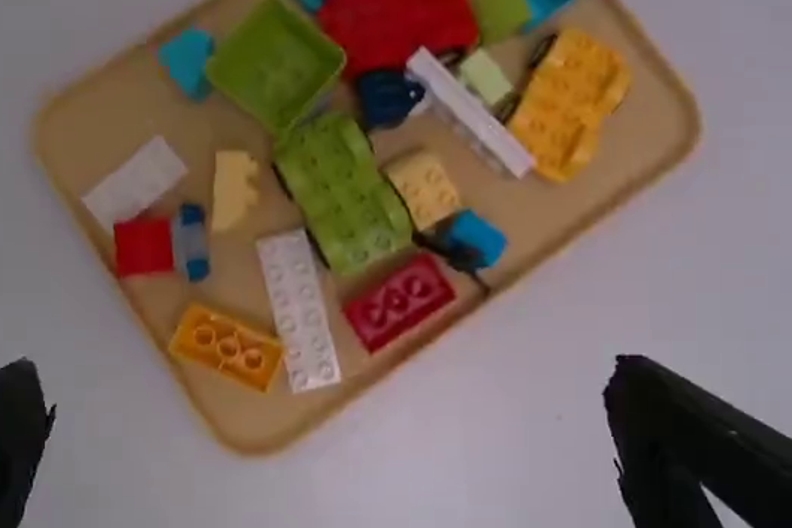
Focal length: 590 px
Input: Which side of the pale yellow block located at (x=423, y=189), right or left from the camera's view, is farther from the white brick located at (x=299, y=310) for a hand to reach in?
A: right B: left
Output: A
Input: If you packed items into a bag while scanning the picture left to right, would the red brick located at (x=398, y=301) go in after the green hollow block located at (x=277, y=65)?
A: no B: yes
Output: B
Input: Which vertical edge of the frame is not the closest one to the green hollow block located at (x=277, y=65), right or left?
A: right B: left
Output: A
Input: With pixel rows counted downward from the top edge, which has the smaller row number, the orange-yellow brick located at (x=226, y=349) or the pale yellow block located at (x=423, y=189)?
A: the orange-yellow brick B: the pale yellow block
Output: B
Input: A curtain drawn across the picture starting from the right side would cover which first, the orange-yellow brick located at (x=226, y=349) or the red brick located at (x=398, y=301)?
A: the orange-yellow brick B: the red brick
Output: B
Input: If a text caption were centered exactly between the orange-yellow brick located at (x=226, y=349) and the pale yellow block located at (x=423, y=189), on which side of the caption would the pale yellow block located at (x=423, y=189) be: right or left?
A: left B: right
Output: B
